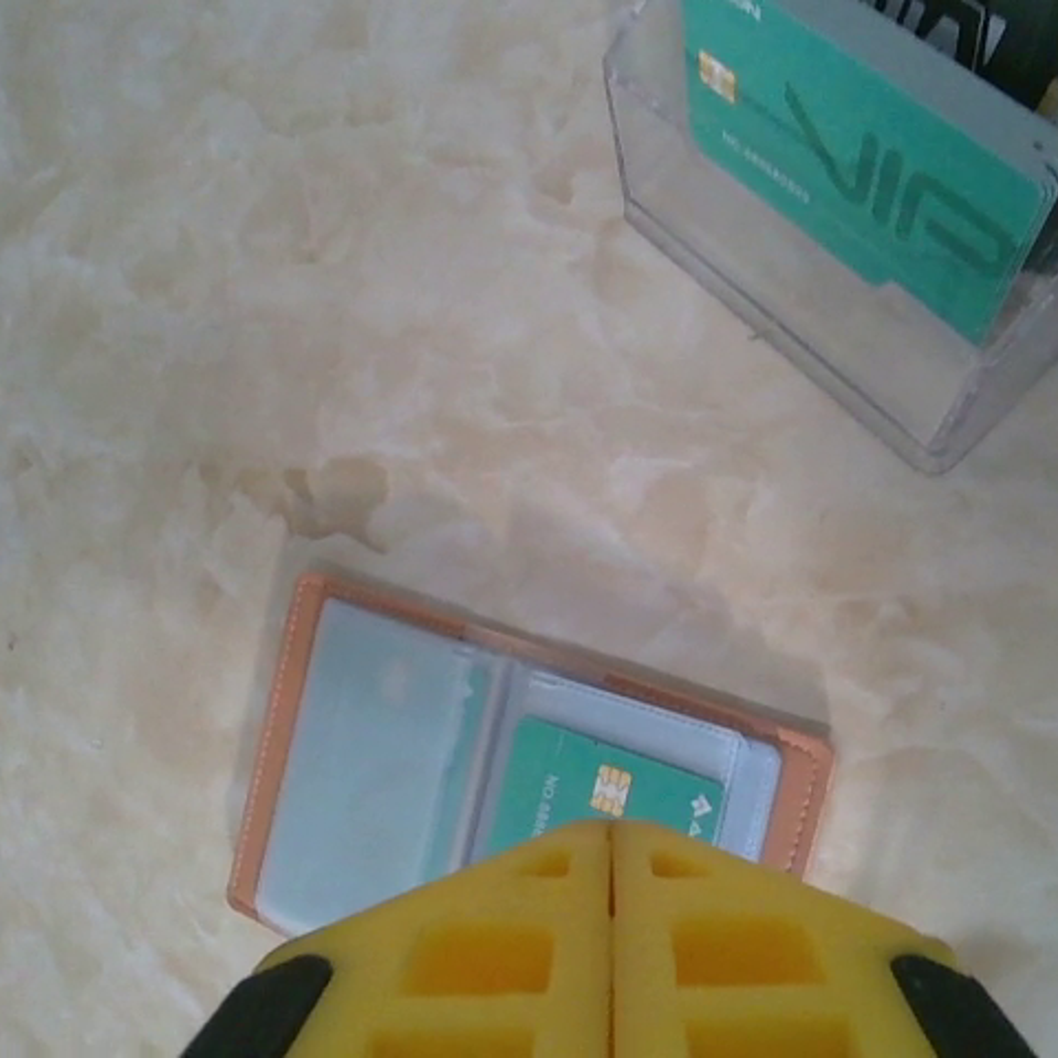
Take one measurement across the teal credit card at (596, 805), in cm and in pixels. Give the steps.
Physical size ≈ 5.4 cm
Edges: (504, 784), (714, 832)
Size in pixels = √((714 - 504)² + (832 - 784)²) = 215 px
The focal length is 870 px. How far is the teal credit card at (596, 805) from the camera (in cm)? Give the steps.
Depth = focal length · physical size / size in pixels = 870 · 5.4 / 215 = 21.9 cm
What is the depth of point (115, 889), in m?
0.28
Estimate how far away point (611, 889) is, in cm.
7.4
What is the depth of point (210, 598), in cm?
27.6
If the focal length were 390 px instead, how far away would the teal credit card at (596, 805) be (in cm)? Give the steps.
Depth = focal length · physical size / size in pixels = 390 · 5.4 / 215 = 9.8 cm
